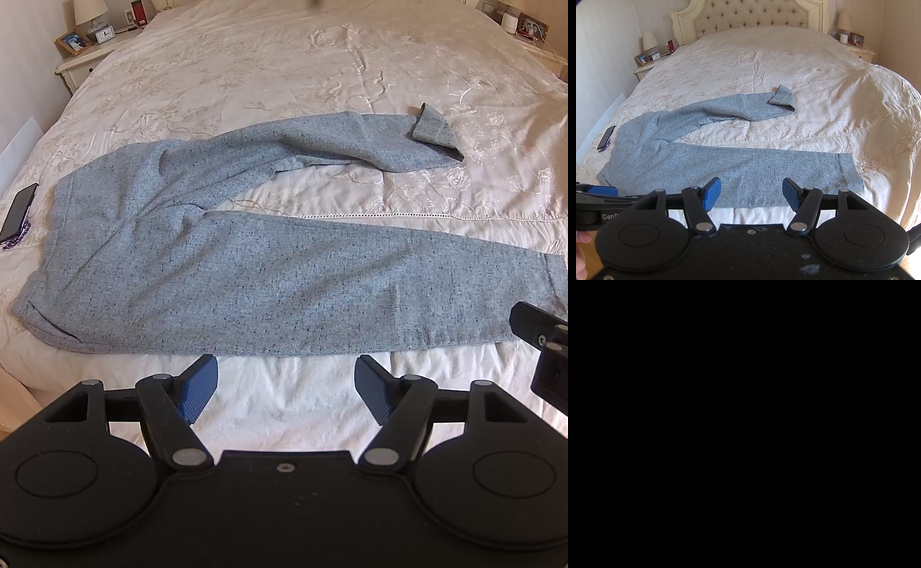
the headboard @ x=748, y=15 distance from the cream embroidered bedspread @ x=770, y=71: 1252 mm
the spot at pixel x=745, y=71 to the spot at pixel x=766, y=56 straight line: 289 mm
distance from the spot at pixel x=744, y=40 to the spot at pixel x=672, y=34: 1123 mm
the cream embroidered bedspread @ x=770, y=71 z distance from camera: 799 mm
foreground pick, the spot at pixel x=744, y=40 vs the spot at pixel x=766, y=56: The spot at pixel x=766, y=56
the headboard @ x=748, y=15 camera depth: 1412 mm
camera-to-spot at pixel x=745, y=71 distance: 820 mm
